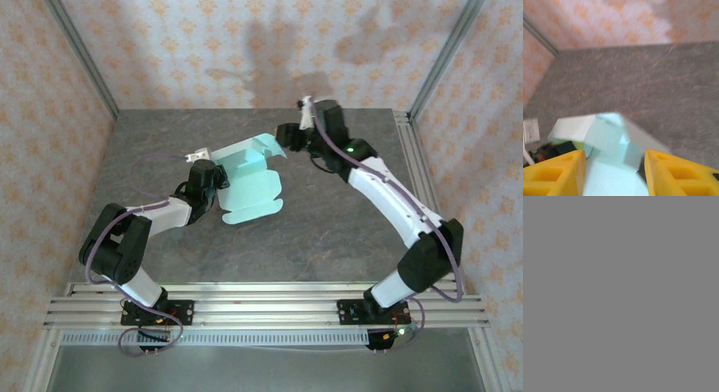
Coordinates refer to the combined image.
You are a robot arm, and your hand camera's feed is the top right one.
Seen from the camera, the spot at pixel (608, 6) lies at a depth of 46 cm.
The camera's distance to the folded box at (604, 136) comes out to 21 cm.
In the comparison between the spot at pixel (592, 28) and the spot at pixel (640, 117), the closer to the camera is the spot at pixel (640, 117).
The estimated distance from the spot at pixel (599, 60) to the spot at pixel (608, 6) is 20 cm.
